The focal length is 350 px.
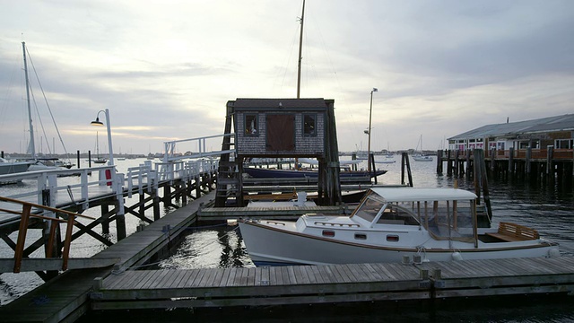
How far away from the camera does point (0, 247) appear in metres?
14.3

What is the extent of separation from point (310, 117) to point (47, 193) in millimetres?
11584

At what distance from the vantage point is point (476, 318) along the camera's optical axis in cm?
784

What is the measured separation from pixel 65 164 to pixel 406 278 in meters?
80.6

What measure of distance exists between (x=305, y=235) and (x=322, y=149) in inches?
342

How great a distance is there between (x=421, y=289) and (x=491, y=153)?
48453mm

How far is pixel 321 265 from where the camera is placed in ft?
29.2

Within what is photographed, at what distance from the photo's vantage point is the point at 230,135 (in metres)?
17.4

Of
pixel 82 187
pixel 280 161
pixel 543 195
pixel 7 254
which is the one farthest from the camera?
pixel 280 161

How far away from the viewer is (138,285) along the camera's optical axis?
7.44 m

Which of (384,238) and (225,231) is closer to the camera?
(384,238)

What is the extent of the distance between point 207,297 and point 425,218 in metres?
5.94

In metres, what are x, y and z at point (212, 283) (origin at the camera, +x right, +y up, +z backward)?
(-1.61, -2.62, -7.56)

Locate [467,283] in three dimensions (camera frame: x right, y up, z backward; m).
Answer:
(4.04, -2.72, -7.89)

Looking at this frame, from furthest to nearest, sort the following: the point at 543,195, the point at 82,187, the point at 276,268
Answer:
the point at 543,195, the point at 82,187, the point at 276,268

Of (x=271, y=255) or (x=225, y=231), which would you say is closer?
(x=271, y=255)

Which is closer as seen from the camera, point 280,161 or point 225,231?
point 225,231

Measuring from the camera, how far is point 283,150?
17.4 meters

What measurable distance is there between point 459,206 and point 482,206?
6.31 m

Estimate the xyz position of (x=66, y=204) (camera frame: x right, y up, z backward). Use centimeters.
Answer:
(-623, -121, -998)

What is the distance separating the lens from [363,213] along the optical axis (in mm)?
10367

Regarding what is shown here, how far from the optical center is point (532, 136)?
47812 mm

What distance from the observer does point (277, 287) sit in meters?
7.45
